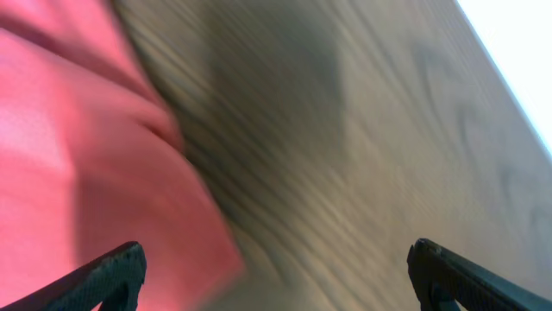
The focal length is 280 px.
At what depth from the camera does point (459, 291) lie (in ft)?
0.23

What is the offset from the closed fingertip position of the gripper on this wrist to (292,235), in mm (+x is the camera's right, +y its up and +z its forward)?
(13, -28, 123)

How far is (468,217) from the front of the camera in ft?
1.06

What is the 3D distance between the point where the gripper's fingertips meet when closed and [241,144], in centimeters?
11.6

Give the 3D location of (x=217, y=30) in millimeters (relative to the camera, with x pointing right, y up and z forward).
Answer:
(-42, 87, 195)

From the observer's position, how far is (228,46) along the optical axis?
198mm

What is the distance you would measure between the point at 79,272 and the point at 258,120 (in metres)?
0.15

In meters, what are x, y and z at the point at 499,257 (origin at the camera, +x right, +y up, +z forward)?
(0.281, -0.128, 0.351)

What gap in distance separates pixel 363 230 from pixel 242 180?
12.3cm

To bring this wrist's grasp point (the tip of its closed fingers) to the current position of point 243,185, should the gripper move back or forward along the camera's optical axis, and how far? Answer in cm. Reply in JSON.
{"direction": "forward", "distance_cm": 10.6}

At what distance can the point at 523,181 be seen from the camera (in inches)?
14.93

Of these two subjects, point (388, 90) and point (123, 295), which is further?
point (388, 90)

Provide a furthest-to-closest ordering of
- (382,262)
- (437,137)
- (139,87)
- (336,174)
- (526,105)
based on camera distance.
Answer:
1. (526,105)
2. (437,137)
3. (382,262)
4. (336,174)
5. (139,87)

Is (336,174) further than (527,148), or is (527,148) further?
(527,148)

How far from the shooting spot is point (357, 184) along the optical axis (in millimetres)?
248

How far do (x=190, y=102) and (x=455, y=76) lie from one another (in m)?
0.29

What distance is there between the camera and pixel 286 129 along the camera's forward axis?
0.22 m

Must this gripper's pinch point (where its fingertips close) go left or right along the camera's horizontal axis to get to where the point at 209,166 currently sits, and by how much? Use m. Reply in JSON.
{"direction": "left", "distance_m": 0.046}

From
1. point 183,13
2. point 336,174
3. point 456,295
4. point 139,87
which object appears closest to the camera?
point 456,295

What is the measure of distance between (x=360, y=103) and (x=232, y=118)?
0.12 meters

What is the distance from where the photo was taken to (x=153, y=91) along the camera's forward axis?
6.81 inches

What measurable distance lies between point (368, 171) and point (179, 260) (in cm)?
17.7

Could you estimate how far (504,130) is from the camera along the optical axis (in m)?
0.36

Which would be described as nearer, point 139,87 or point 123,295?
point 123,295

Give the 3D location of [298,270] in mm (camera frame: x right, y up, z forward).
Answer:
(17, -90, 220)

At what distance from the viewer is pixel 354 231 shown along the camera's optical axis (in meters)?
0.25
